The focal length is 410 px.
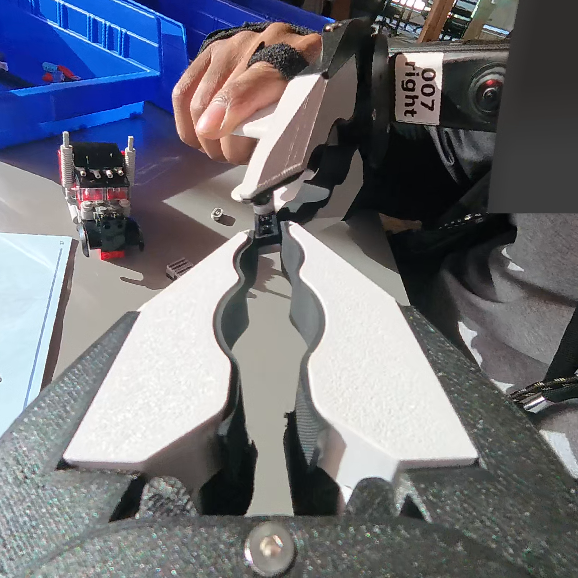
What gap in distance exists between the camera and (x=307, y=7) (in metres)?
1.562

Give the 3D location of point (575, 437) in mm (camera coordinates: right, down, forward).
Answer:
(157, 81, 236)

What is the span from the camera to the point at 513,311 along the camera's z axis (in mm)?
299

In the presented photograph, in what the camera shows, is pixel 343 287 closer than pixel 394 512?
No

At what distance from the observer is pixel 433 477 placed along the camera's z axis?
0.065 m

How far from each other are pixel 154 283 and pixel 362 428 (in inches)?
8.94

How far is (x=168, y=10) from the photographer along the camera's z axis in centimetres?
64.1

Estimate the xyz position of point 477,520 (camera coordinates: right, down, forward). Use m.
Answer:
(0.026, 0.032, 0.059)

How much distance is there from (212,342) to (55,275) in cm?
21.1

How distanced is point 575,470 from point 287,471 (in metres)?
0.158

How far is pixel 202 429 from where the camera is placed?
0.226 ft

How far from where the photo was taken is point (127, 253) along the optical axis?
28.3cm

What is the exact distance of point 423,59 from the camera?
229mm

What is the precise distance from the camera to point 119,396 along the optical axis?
0.242ft

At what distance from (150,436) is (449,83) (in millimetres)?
239

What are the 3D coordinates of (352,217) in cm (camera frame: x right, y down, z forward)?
(6.3, -7.5, 41.8)

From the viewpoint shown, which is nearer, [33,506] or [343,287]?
[33,506]

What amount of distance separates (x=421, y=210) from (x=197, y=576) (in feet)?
1.354

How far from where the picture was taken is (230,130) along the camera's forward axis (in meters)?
0.183

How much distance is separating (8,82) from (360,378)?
1.738ft
